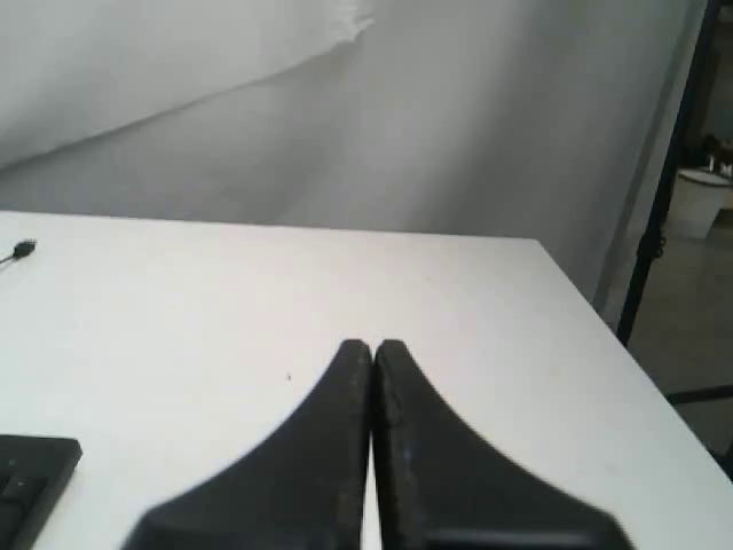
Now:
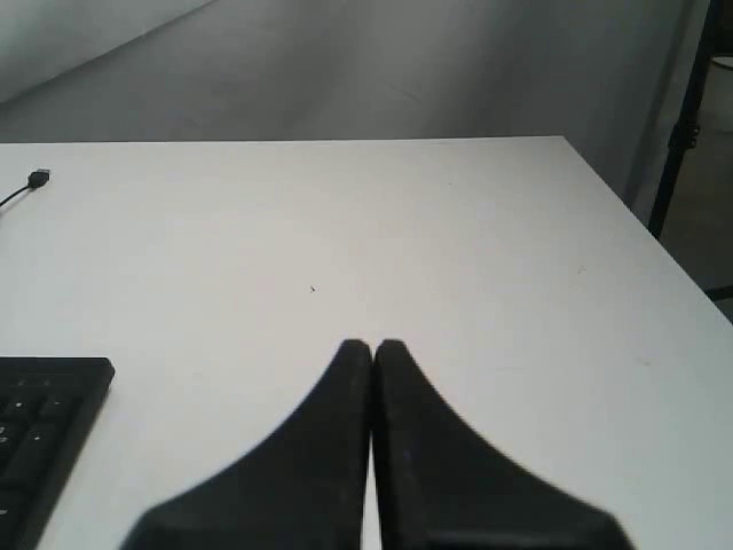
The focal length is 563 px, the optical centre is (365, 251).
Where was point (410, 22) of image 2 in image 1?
[398, 127]
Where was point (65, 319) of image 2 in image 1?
[37, 394]
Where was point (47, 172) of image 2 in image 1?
[33, 243]
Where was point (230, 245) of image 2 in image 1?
[211, 328]
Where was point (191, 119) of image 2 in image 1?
[182, 199]
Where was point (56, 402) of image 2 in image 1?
[20, 483]
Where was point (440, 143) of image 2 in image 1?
[421, 240]
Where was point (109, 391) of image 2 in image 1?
[75, 472]
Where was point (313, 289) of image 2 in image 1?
[289, 377]
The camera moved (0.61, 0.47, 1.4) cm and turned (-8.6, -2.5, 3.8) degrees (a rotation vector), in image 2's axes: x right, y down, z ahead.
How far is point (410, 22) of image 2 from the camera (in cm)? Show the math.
Same point in image 1: (398, 127)
Lens distortion: small
Corrected for the turn = (398, 127) rotated by (8.6, 2.5, -3.8) degrees = (413, 31)
Parallax in y = 31 - 22 = 9 px, too small to triangulate
Depth by eye ~ 80.3 cm
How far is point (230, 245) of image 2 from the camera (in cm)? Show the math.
Same point in image 1: (211, 328)
Lens distortion: small
Corrected for the turn = (211, 328) rotated by (8.6, 2.5, -3.8) degrees = (241, 252)
Parallax in x = 241 - 230 = 11 px
Pixels from centre = 241 - 365 = -124 px
Depth = (focal length * move right - pixels from centre * move ahead) / parallax = (563 * 0.61 - (-124) * 1.4) / 11 = (343.43 - (-173.6)) / 11 = 517.03 / 11 = 47.0 cm
